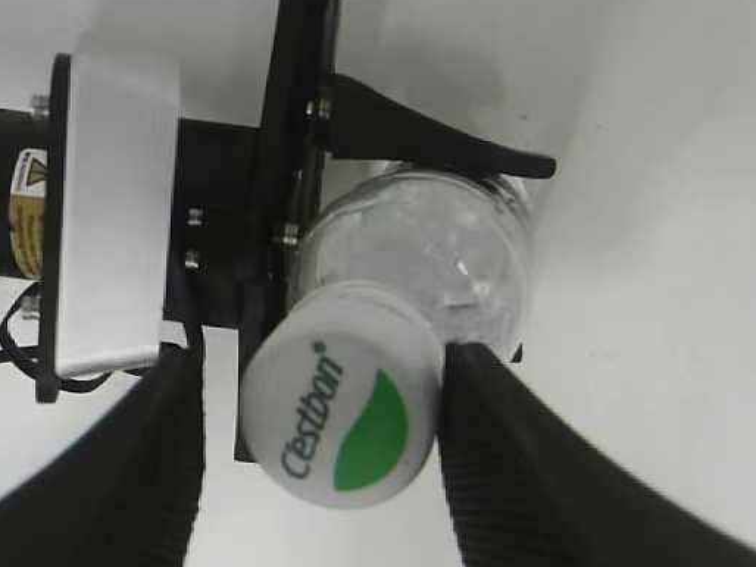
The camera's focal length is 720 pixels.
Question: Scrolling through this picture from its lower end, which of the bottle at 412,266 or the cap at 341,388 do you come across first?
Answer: the cap

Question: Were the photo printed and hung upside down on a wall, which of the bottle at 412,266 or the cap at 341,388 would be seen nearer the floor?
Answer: the bottle

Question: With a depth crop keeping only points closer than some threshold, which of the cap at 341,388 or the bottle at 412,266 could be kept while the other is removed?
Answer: the cap

